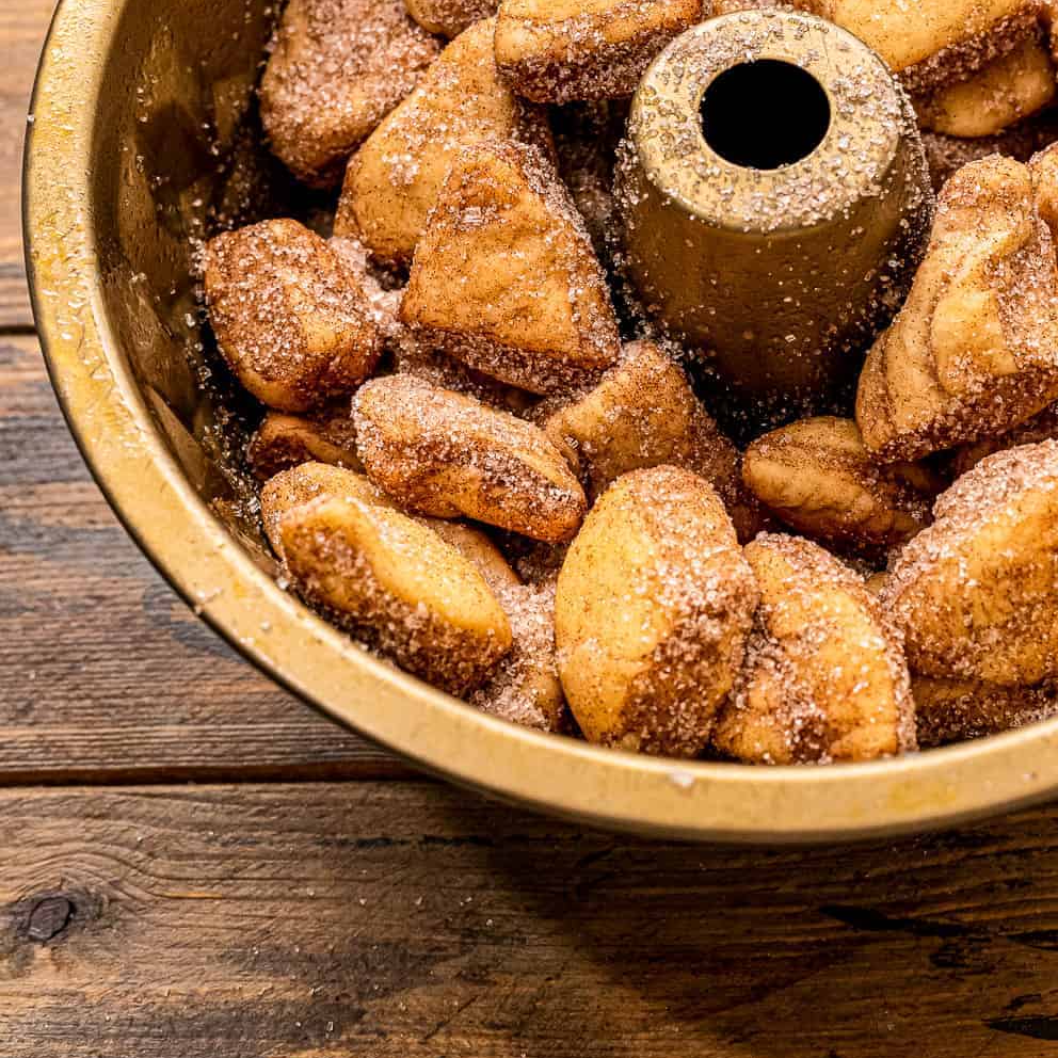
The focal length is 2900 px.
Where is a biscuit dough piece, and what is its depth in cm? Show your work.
Location: (968, 324)
Endpoints: (911, 460), (1026, 171)
Apparent size = sqrt((1026 - 911)^2 + (460 - 171)^2) = 311 px
Real size ≈ 5.6 cm
Depth = focal length * real size / apparent size = 2900 * 5.6 / 311 = 52.2 cm
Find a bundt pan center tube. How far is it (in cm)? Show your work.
Location: (772, 204)
Endpoints: (765, 15), (776, 415)
Apparent size = sqrt((776 - 765)^2 + (415 - 15)^2) = 400 px
Real size ≈ 7.3 cm
Depth = focal length * real size / apparent size = 2900 * 7.3 / 400 = 52.9 cm
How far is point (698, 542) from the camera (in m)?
0.50
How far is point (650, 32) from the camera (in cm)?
54.6
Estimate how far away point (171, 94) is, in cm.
55.8
